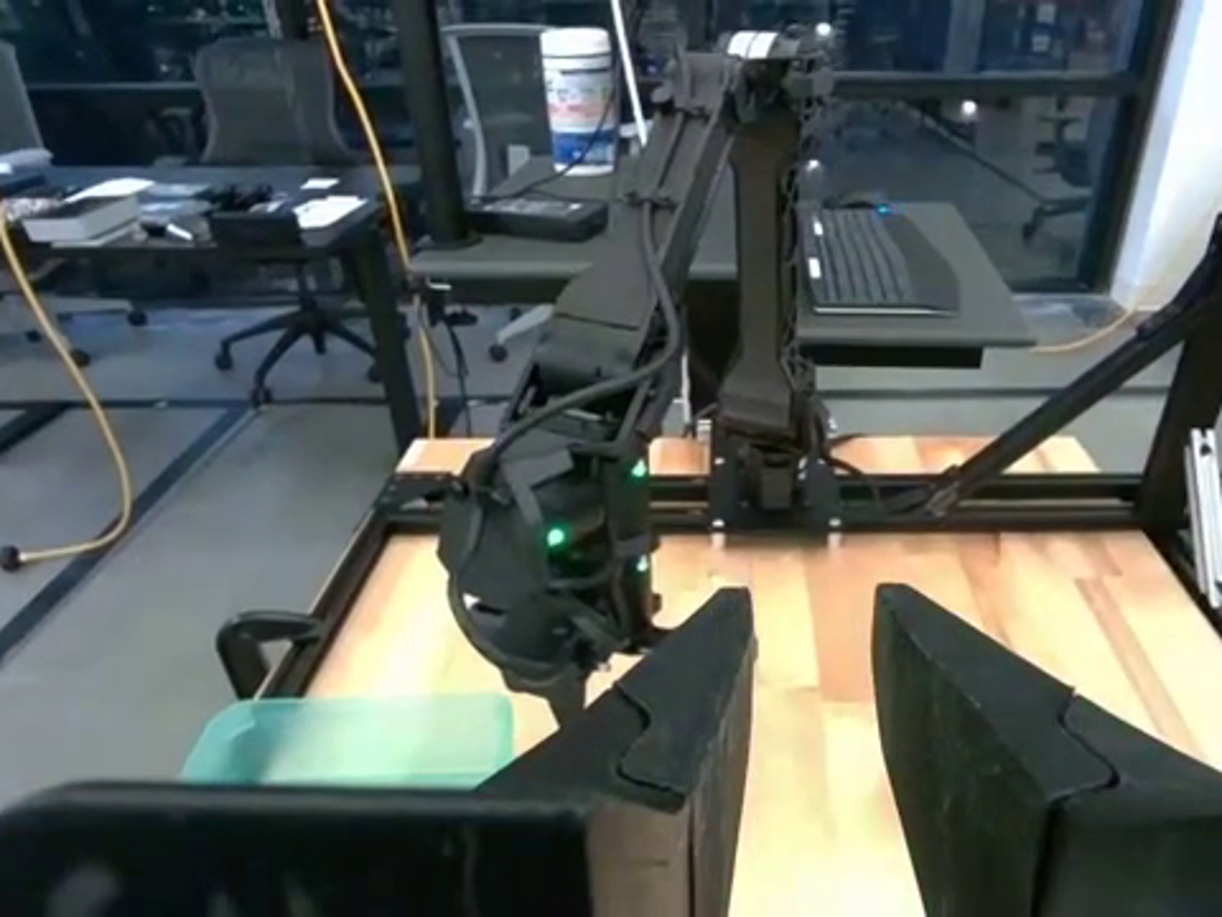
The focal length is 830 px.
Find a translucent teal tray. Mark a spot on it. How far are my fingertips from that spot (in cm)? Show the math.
Where the fingertips would meet: pixel (799, 610), depth ~ 11.0 cm
Translucent teal tray: pixel (362, 739), depth ~ 53.6 cm
Forward = object depth - fingertip depth = 53.6 - 11.0 = 42.6 cm
Right of the fingertips ~ -24.6 cm
Down from the fingertips ~ 16.0 cm
Total distance = sqrt(forward**2 + right**2 + down**2) = sqrt(42.6**2 + (-24.6)**2 + 16.0**2) = 51.7 cm
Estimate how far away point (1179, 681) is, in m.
0.620
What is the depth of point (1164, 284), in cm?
345.0
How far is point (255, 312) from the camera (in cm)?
348.8
